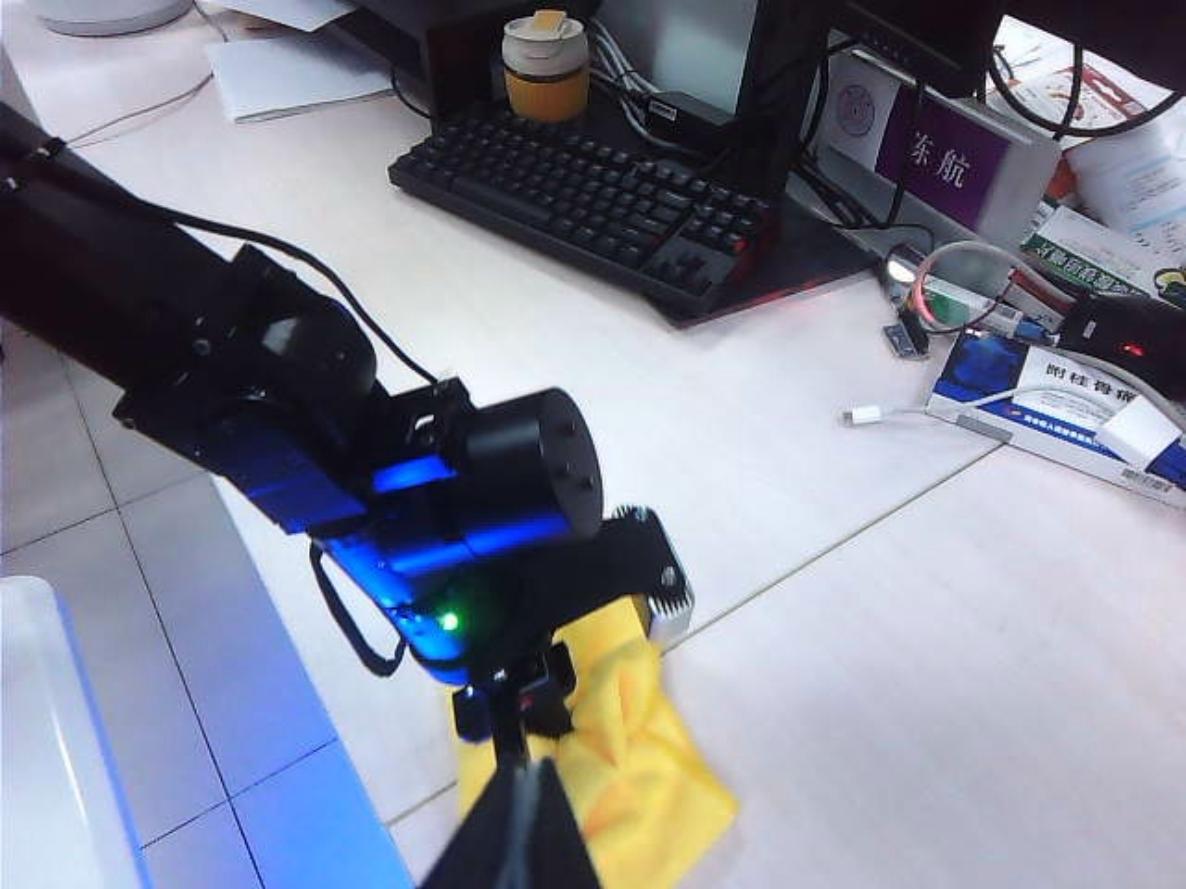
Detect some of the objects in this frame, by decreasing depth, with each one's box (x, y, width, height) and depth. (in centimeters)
white paper sheet: [206, 35, 185, 87]; 98.5 cm
black keyboard: [389, 111, 391, 206]; 72.8 cm
white paper sheet: [1067, 120, 119, 145]; 68.1 cm
white usb cable: [841, 385, 276, 41]; 63.5 cm
black computer mouse: [1058, 296, 128, 104]; 62.7 cm

